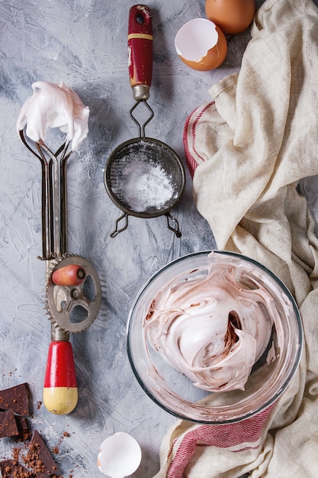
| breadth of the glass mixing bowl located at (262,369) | 6.6 inches |
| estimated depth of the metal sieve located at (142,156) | 38.5 inches |
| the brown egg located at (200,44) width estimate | 1.9 inches |
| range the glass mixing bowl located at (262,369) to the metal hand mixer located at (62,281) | 8.5 inches |
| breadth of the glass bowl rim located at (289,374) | 6.6 inches |
